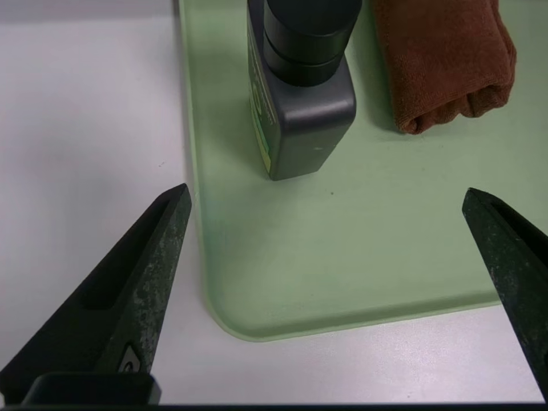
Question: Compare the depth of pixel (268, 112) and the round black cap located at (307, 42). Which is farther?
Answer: Pixel (268, 112), by depth.

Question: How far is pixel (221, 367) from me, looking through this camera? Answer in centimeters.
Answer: The depth is 22.6 cm.

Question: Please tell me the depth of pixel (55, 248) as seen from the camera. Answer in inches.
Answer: Approximately 9.2 in.

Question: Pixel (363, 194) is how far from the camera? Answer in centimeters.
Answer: The camera is 24.8 cm from pixel (363, 194).

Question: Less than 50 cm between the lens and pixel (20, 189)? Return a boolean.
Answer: true

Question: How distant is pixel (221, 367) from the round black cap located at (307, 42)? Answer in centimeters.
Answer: About 19.1 cm apart.

